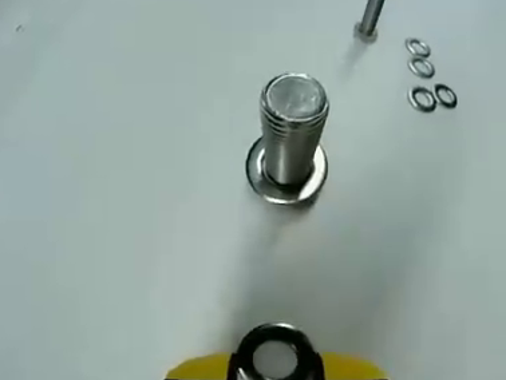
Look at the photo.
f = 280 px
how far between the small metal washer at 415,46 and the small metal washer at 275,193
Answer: Approximately 157 millimeters
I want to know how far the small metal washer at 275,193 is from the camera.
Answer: Approximately 129 millimeters
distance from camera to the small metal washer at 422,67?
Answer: Approximately 151 millimeters
